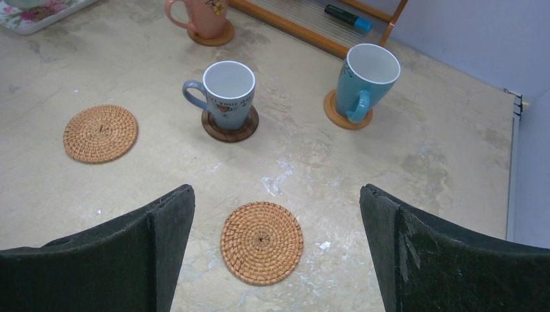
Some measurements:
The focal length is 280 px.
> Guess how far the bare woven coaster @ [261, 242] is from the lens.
36.4cm
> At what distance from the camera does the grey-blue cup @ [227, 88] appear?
40.0cm
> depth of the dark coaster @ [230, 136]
43.1cm
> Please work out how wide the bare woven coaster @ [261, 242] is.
10.6cm
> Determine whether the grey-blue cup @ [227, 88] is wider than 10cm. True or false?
false
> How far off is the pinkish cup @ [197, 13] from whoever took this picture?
47.2cm
